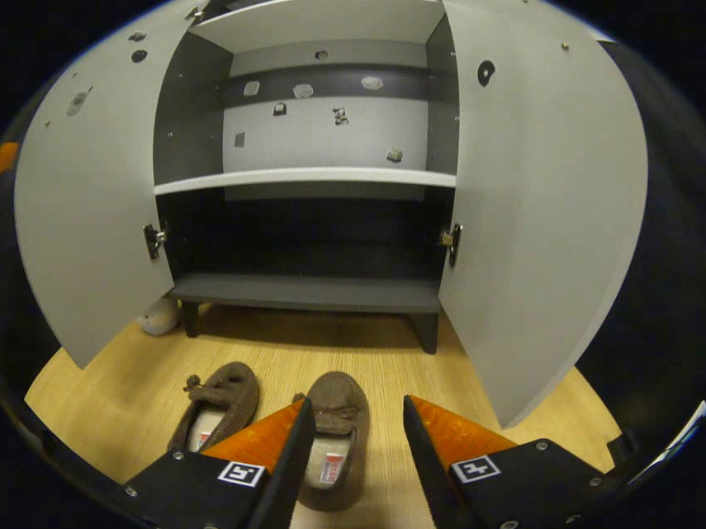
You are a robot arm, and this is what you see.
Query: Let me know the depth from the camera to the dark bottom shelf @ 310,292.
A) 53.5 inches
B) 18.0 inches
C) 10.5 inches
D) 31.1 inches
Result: B
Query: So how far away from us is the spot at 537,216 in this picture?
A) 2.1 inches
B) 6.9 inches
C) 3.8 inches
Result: B
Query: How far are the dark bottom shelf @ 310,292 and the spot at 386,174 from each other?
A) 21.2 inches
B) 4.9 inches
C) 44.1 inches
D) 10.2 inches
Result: D
